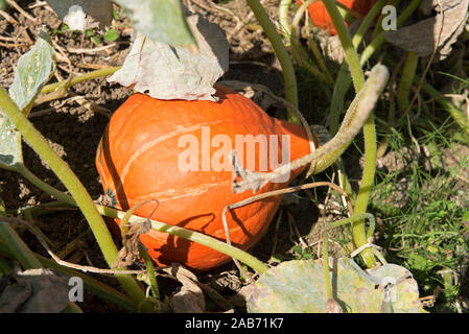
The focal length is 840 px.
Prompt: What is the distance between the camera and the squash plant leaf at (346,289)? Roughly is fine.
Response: About 713 millimeters

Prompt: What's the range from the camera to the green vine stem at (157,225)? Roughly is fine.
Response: About 733 millimeters

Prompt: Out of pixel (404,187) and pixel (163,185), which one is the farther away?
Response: Pixel (404,187)

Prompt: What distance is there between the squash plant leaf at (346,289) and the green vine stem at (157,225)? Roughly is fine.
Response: About 171 millimeters

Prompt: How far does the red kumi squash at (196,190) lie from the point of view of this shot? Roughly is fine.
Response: About 748 millimeters

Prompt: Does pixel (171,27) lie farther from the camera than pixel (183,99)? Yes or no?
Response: No

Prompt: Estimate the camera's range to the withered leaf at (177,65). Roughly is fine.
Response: About 762 millimeters

